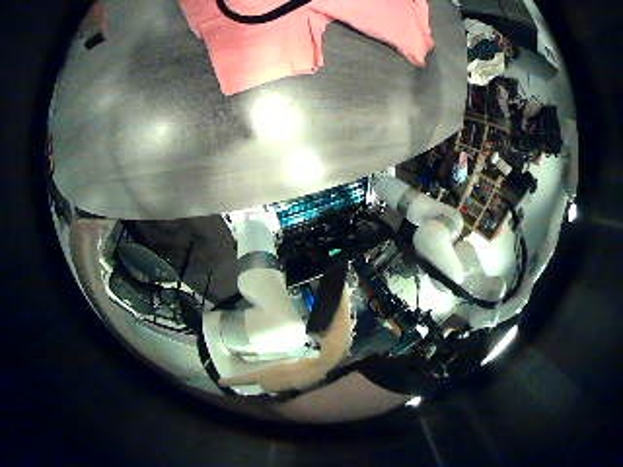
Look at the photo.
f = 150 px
What distance separates pixel (339,123) from the camera, in mm? No need to be exact.
273 mm
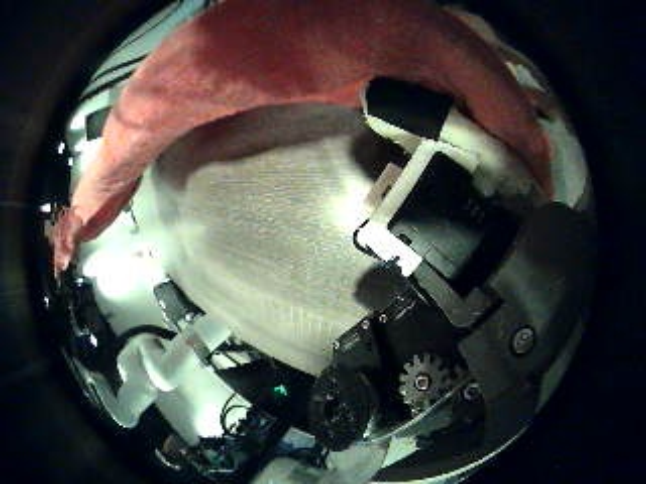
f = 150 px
What distance separates pixel (237,267) from the camera, in mm? No need to be exact.
148 mm
